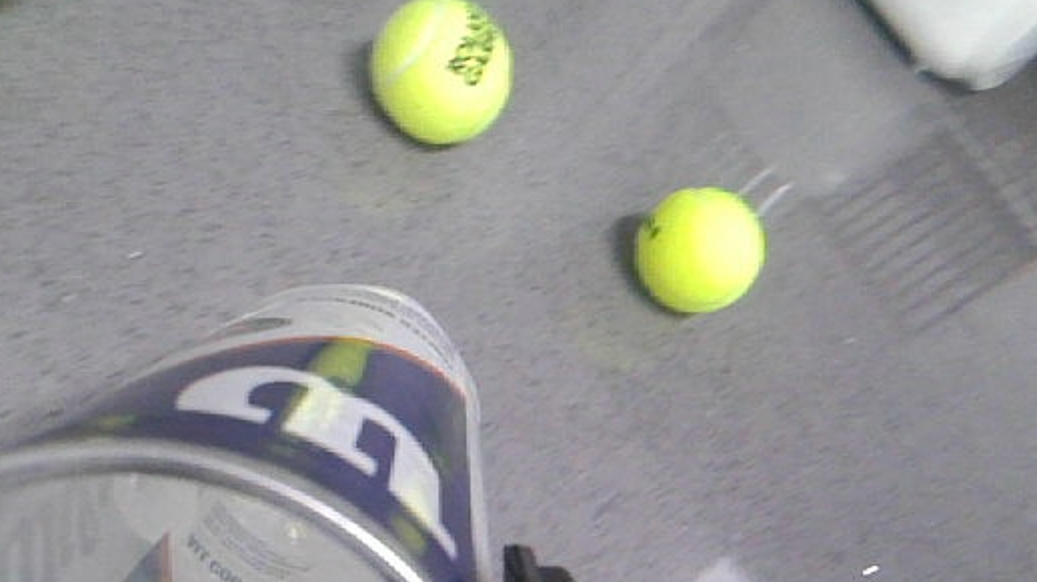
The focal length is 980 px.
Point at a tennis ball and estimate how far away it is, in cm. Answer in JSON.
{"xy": [439, 55], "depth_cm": 44.2}
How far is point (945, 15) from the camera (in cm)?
89.8
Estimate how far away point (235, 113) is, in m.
0.427
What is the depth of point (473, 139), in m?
0.510
